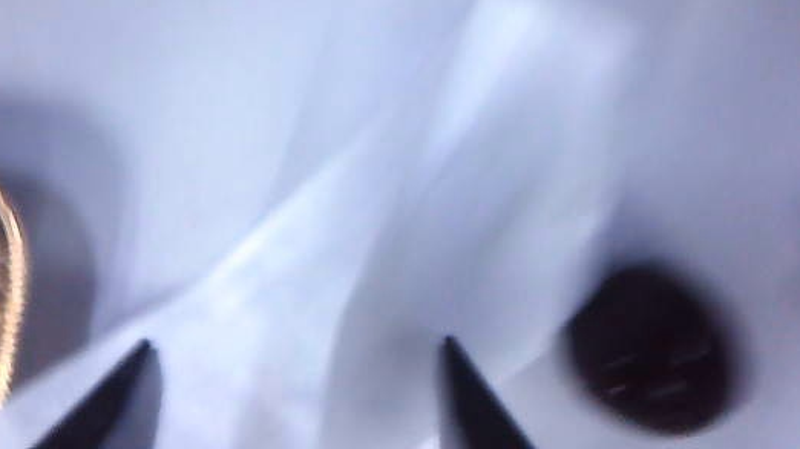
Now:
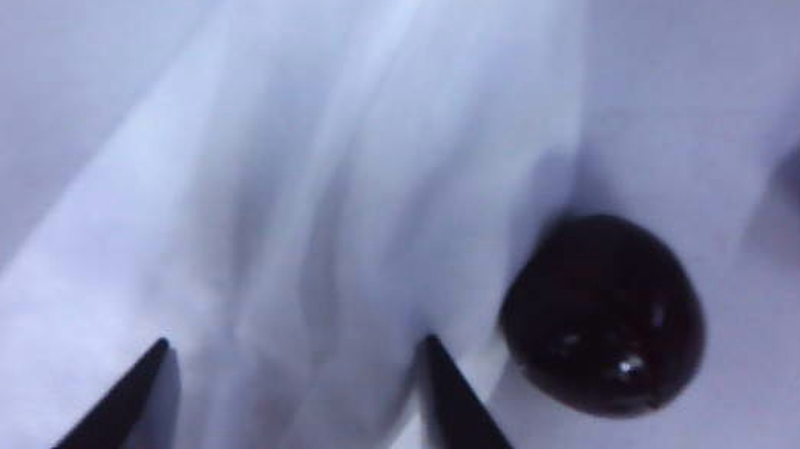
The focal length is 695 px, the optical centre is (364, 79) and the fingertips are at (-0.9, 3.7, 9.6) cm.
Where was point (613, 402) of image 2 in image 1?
[653, 419]
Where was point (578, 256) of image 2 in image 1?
[625, 295]
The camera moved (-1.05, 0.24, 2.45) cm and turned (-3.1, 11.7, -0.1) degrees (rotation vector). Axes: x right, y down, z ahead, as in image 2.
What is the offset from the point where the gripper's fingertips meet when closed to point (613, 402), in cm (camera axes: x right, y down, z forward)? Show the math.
In image 1: (653, 419)
Lens distortion: small
Corrected for the turn = (653, 419) rotated by (3.1, -11.7, 0.1) degrees = (492, 356)
Shift in x = 492 - 613 = -121 px
Pixels from centre = 492 - 364 = 128 px
Depth = (focal length × move right - pixels from centre × move ahead) / shift = (695 × (-1.05) - 128 × 2.45) / (-121) = (-729.75 - 313.6) / (-121) = -1043.35 / (-121) = 8.6 cm
Right of the camera = (x - centre x) × depth / focal length = (613 - 364) × 8.6 / 695 = 3.1 cm
Down from the camera = (y - centre y) × depth / focal length = (402 - 79) × 8.6 / 695 = 4.0 cm
From the fingertips = (right, down, depth) - fingertips = (3.1, 4.0, 8.6) - (-0.9, 3.7, 9.6) = (4.0, 0.3, -1.0) cm
Between the fingers? maybe
